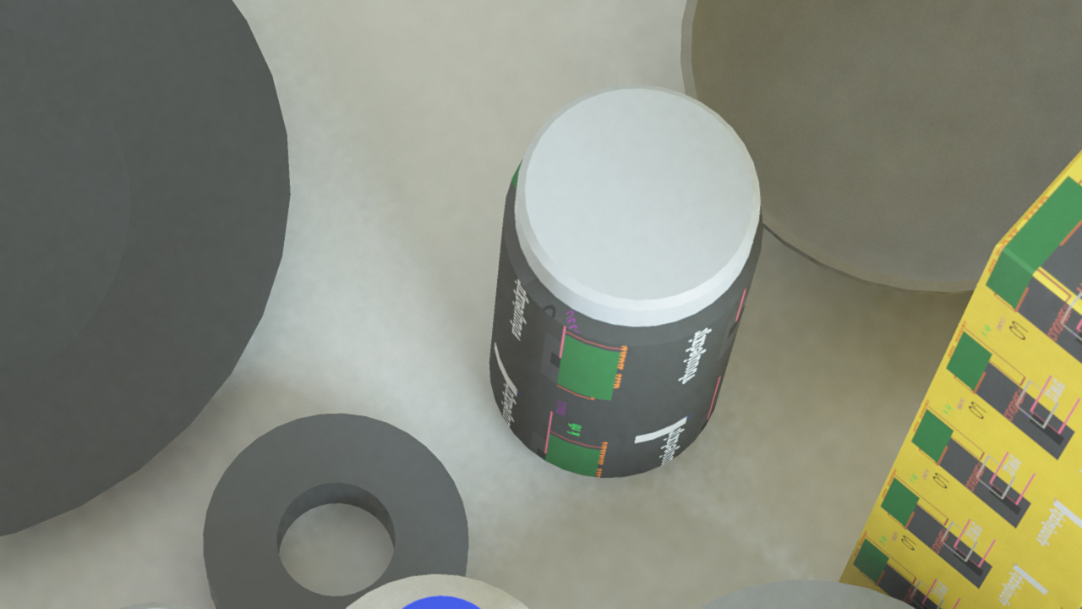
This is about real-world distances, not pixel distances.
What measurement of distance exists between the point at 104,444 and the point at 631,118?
186 millimetres

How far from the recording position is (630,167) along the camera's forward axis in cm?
83.5

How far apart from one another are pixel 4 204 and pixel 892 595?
274mm

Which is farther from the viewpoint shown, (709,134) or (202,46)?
(202,46)

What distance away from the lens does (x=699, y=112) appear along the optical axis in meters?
0.841

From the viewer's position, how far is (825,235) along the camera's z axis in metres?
0.960

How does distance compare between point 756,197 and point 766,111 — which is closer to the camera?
point 756,197

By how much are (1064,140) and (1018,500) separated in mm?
208

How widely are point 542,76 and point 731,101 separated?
5.8cm

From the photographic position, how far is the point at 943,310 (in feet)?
3.180

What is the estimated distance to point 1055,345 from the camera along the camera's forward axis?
716 millimetres

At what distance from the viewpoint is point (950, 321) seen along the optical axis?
3.176ft

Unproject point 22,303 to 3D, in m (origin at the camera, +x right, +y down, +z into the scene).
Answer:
(-0.146, 0.000, 0.953)

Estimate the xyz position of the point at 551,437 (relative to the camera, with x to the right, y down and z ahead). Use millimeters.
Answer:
(3, 36, 921)

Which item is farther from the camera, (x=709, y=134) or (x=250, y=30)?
(x=250, y=30)

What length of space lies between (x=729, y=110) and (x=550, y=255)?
0.155 metres

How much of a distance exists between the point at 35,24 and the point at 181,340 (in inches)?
4.34

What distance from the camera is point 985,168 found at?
98.1 cm

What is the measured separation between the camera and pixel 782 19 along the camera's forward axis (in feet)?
3.236

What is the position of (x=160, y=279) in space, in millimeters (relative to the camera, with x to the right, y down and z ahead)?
(-107, -7, 952)

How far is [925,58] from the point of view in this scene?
0.992m
